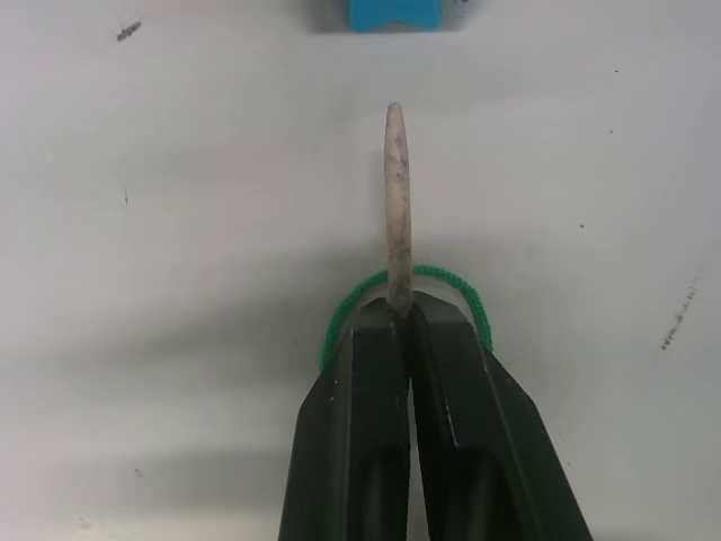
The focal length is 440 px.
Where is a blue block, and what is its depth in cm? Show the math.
Location: (414, 17)
Endpoints: (350, 15), (442, 15)
Apparent size = 442 - 350 = 92 px
Real size ≈ 2.3 cm
Distance from the camera = focal length * real size / apparent size = 440 * 2.3 / 92 = 11.0 cm
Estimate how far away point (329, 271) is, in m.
0.111
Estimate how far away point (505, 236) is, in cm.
10.9
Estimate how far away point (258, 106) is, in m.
0.121
